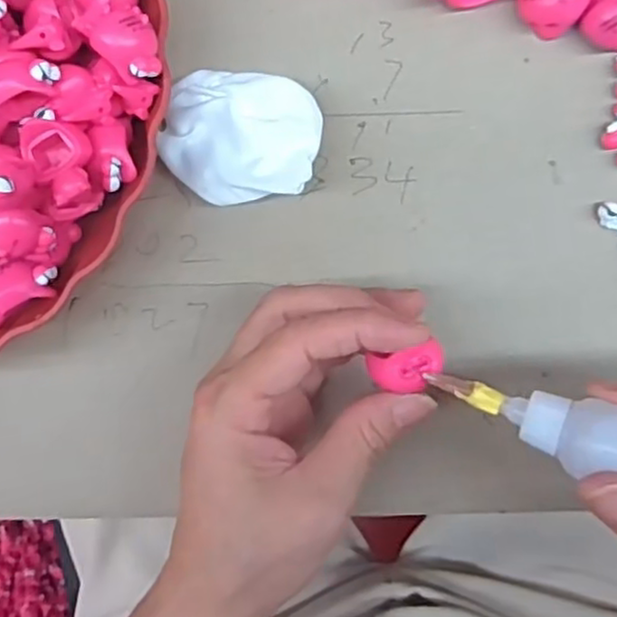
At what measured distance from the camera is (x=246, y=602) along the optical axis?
0.817ft

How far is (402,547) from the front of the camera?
1.742 ft

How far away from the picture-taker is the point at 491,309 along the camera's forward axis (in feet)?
1.020

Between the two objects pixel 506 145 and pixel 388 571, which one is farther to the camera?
pixel 388 571

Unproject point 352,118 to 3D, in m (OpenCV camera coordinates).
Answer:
(0.017, -0.083, 0.304)

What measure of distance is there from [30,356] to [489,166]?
0.708 feet

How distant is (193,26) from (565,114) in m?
0.160

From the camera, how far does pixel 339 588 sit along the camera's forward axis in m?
0.453

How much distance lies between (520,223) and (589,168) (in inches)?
1.35

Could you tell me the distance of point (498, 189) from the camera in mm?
307

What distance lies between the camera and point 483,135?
0.305 metres

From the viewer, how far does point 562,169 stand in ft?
1.007

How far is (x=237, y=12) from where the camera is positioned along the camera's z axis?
0.981ft

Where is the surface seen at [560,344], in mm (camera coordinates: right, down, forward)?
(98, 12, 312)

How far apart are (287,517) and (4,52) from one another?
0.193 m

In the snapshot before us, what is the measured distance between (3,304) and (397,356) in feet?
0.477

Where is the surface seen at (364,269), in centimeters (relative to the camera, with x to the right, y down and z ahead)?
(2.1, -1.8, 30.7)

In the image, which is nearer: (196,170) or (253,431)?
(253,431)

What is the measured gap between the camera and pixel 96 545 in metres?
0.411

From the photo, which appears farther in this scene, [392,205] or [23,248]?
[392,205]

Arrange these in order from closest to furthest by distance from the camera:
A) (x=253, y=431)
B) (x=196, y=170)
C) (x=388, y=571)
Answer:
1. (x=253, y=431)
2. (x=196, y=170)
3. (x=388, y=571)

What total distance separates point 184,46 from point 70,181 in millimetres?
92

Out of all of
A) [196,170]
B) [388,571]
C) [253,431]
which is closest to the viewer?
[253,431]
